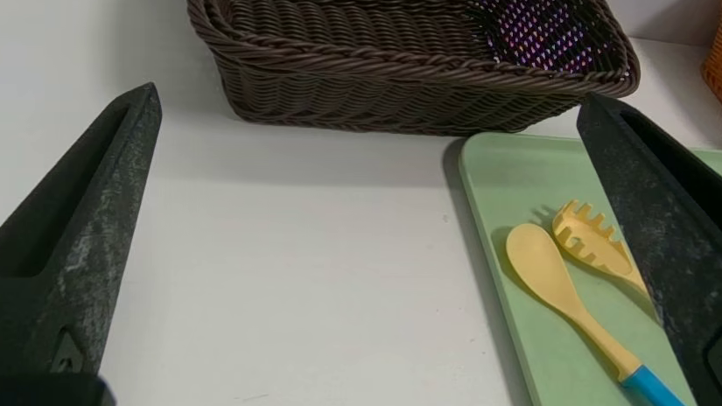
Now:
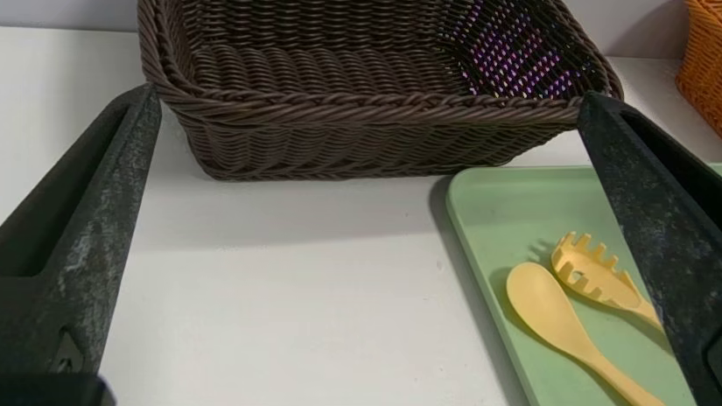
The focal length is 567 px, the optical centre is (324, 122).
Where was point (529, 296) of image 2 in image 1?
[527, 254]
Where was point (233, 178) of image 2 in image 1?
[261, 121]
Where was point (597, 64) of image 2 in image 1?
[618, 42]
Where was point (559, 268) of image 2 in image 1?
[558, 232]
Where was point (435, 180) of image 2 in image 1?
[450, 141]
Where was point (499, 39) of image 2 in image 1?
[527, 11]
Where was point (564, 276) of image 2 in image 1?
[562, 240]
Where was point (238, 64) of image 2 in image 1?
[273, 14]
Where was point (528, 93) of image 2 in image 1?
[549, 65]
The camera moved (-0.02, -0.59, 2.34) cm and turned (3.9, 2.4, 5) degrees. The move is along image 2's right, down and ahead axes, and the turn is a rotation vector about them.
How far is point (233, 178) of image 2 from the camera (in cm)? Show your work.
Same point in image 1: (261, 121)
Lens distortion: small
Without the rotation = (261, 121) rotated by (-3.9, -2.4, -5) degrees = (239, 166)
Shift in y = 166 − 178 = -12 px
Pixels from centre = 166 − 122 = 44 px
Depth = (focal length × move down − pixels from centre × move ahead) ÷ shift = (567 × (-0.59) − 44 × 2.34) ÷ (-12) = (-334.53 − 102.96) ÷ (-12) = -437.49 ÷ (-12) = 36.5 cm
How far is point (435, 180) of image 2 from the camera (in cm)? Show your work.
Same point in image 1: (450, 141)
Lens distortion: small
Without the rotation = (450, 141) rotated by (-3.9, -2.4, -5) degrees = (429, 169)
Shift in y = 169 − 180 = -11 px
Pixels from centre = 169 − 122 = 47 px
Depth = (focal length × move down − pixels from centre × move ahead) ÷ shift = (567 × (-0.59) − 47 × 2.34) ÷ (-11) = (-334.53 − 109.98) ÷ (-11) = -444.51 ÷ (-11) = 40.4 cm
